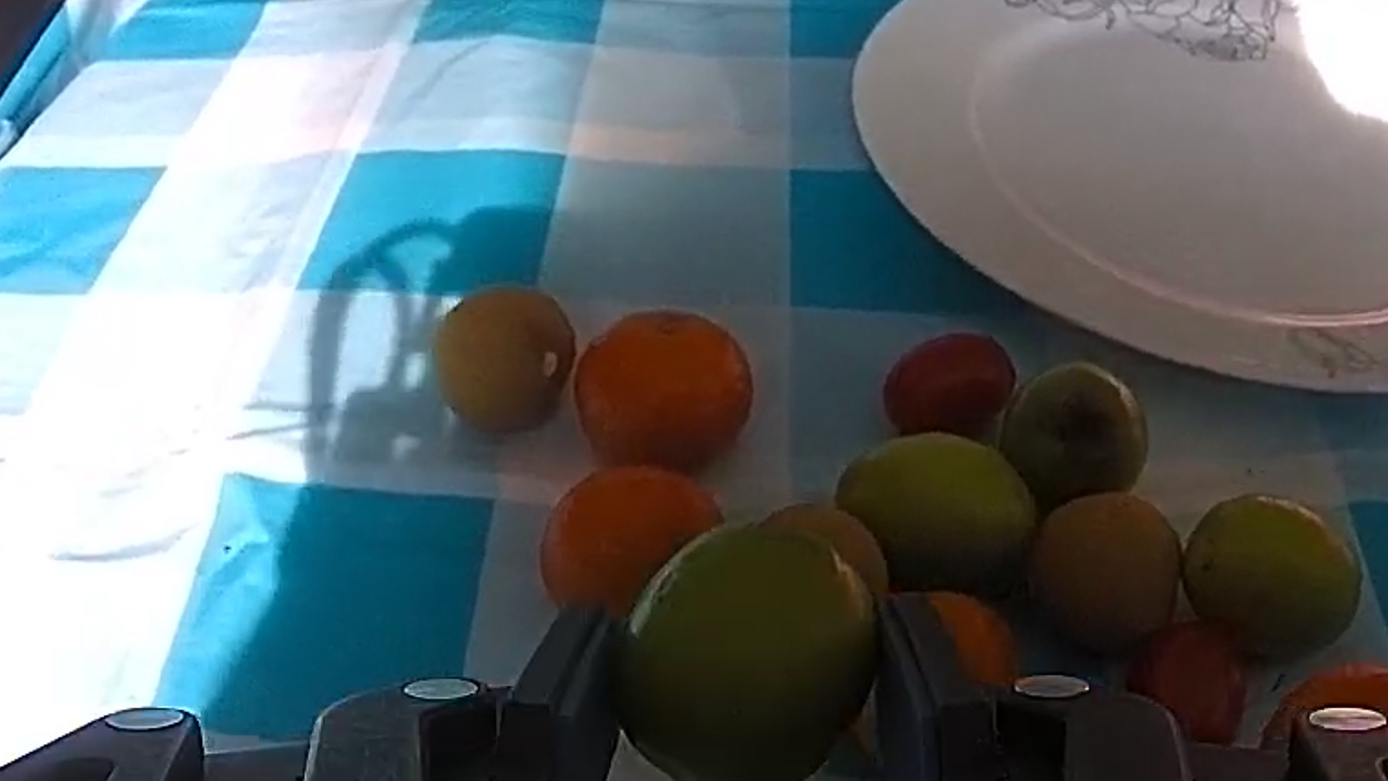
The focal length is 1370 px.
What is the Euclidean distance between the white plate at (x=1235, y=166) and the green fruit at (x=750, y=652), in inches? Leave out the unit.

9.8

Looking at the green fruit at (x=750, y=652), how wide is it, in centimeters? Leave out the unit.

2.6

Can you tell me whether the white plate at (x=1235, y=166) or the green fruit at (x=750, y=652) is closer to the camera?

green fruit

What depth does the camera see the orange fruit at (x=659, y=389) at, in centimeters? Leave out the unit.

25.2

